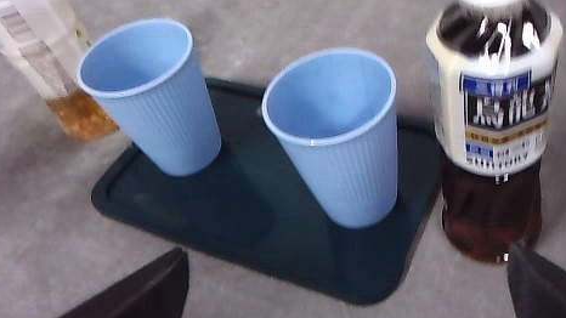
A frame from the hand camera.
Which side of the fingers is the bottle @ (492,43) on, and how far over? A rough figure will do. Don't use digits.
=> six centimetres to the right
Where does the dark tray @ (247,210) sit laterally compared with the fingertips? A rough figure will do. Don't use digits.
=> eight centimetres to the left
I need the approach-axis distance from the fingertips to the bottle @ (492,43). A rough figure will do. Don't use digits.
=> thirteen centimetres
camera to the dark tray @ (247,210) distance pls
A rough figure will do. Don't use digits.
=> forty-one centimetres
